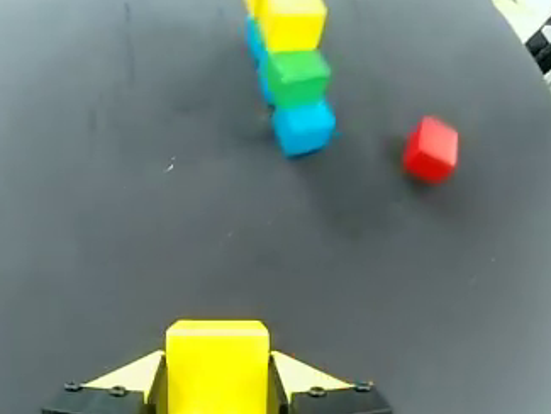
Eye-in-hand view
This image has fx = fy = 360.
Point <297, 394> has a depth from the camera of 8 centimeters.
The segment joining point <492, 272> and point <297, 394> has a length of 23 centimeters.
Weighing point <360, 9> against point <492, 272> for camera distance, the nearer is point <492, 272>.
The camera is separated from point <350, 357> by 21 centimeters.
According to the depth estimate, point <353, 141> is 26 centimeters from the camera.
